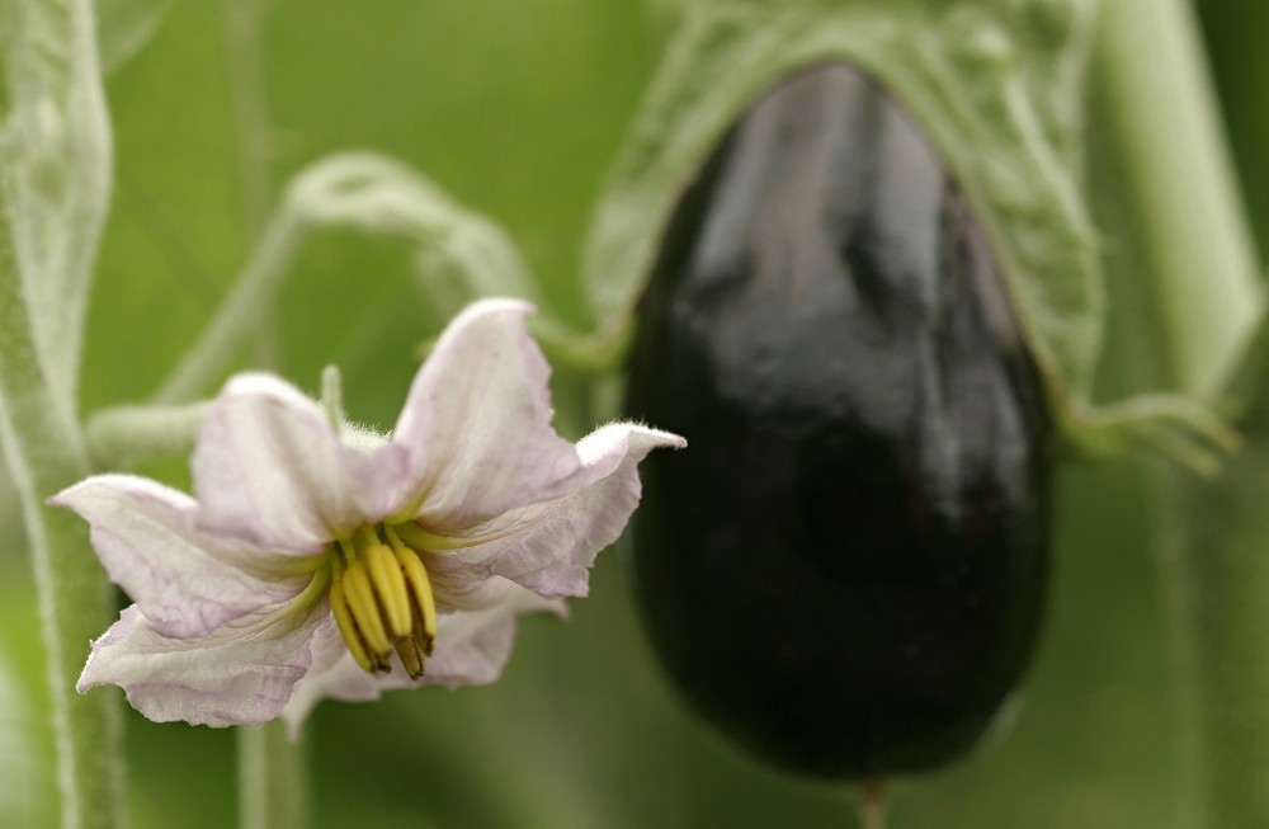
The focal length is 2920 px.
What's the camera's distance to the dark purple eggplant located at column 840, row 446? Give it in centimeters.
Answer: 27.9 centimeters
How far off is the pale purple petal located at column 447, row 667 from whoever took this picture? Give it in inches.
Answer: 9.1 inches
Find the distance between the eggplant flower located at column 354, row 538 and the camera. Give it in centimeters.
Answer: 21.3 centimeters
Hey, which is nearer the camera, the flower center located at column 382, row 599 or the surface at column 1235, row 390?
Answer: the flower center located at column 382, row 599
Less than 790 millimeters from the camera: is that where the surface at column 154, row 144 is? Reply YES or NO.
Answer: YES
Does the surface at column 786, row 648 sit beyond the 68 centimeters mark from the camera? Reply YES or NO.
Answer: NO
